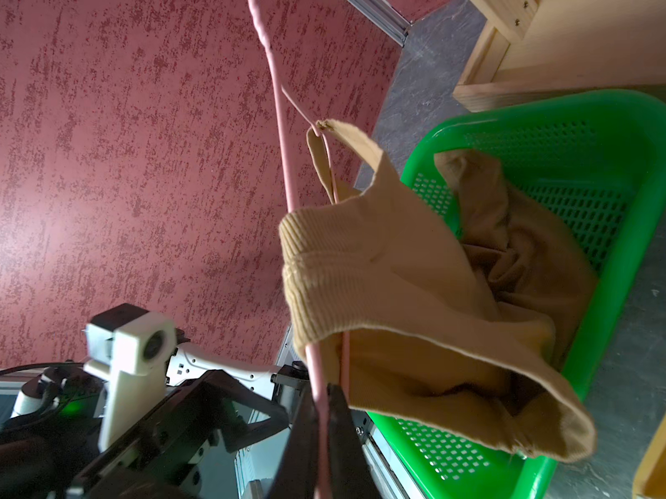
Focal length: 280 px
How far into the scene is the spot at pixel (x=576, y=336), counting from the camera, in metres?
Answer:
0.223 m.
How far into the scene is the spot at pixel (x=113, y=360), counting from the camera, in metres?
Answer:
0.177 m.
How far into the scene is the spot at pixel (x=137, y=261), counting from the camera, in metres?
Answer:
0.622 m.
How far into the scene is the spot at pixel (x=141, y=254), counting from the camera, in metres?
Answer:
0.622 m.
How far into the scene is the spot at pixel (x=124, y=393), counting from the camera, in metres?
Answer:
0.188 m.
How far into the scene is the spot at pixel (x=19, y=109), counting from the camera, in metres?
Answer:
0.468 m.
